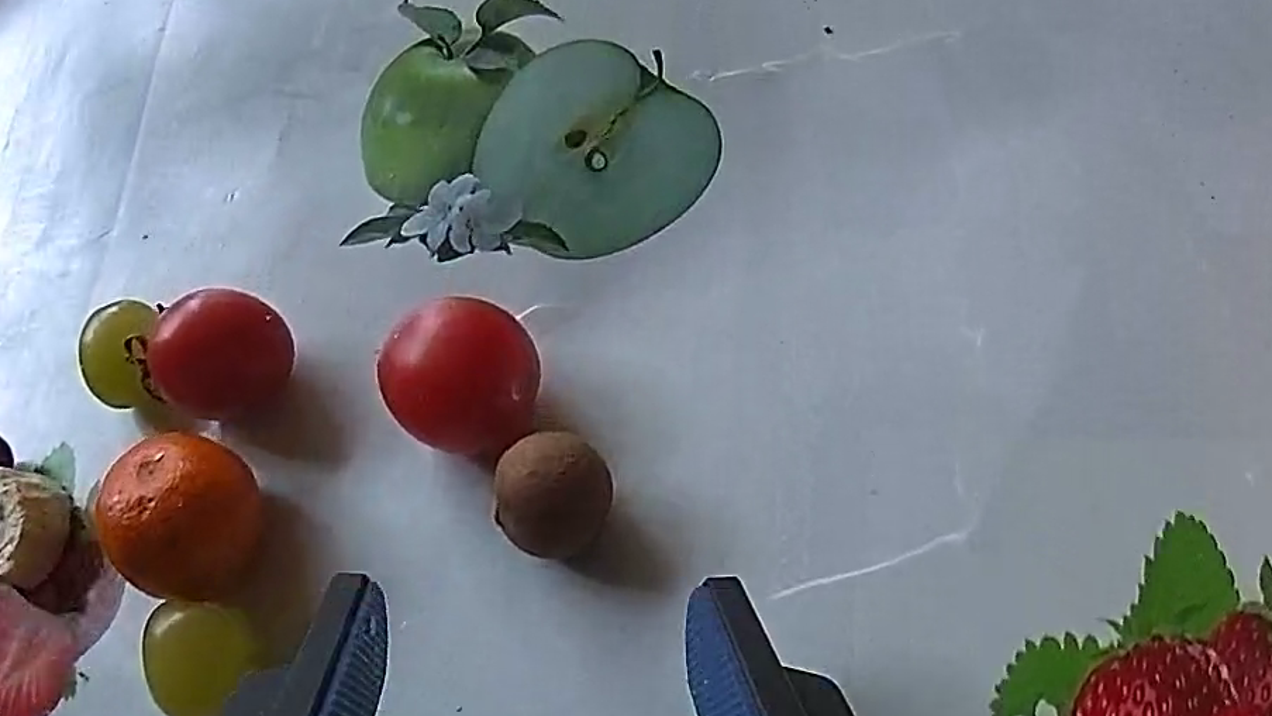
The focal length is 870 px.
Suppose a coordinate system puts the small brown round fruit at <550, 482> at a higher x than the tangerine at <173, 508>. Toward which image side, right or left, does x increase?
(A) right (B) left
Answer:
A
If a plate must go to the right of both the tangerine at <173, 508> and the small brown round fruit at <550, 482> in the image, which one must it go beside, the small brown round fruit at <550, 482> or the tangerine at <173, 508>?
(A) the small brown round fruit (B) the tangerine
Answer:
A
